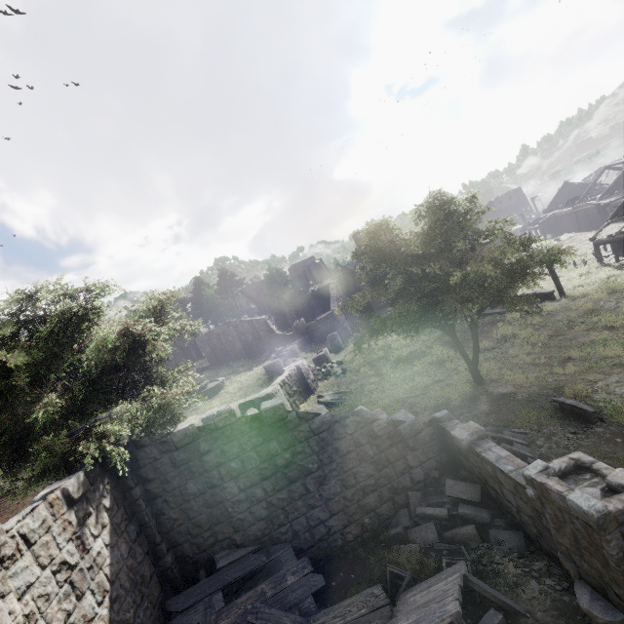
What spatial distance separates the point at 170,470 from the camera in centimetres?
859

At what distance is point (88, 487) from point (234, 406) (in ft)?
12.1

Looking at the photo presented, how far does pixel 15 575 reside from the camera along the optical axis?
16.1 feet

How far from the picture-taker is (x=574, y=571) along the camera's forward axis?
5738 mm

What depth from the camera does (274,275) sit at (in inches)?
2104

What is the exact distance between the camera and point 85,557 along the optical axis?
6.25 m

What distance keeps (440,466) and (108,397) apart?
10956mm

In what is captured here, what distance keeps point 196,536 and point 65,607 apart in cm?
351

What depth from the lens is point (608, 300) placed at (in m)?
19.1

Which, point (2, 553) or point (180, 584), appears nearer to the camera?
point (2, 553)

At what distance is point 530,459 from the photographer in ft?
32.1

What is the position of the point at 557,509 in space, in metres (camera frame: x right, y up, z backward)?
(4.30, -3.46, -5.47)

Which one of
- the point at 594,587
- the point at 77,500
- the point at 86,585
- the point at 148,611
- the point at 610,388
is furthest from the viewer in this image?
the point at 610,388

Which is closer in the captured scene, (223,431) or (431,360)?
(223,431)

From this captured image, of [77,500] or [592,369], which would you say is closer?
[77,500]

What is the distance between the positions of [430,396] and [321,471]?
9253mm

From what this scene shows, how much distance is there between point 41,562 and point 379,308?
38.7 metres

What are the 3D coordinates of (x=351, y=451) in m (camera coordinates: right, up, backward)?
(1.19, -4.20, -9.38)

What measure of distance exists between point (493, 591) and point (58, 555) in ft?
28.0

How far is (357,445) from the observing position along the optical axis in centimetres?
941

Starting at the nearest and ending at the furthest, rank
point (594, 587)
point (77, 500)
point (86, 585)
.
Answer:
point (594, 587)
point (86, 585)
point (77, 500)

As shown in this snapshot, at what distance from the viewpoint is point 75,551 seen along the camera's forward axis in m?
6.10

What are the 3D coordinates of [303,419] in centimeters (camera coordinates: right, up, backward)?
(-24, -317, -918)
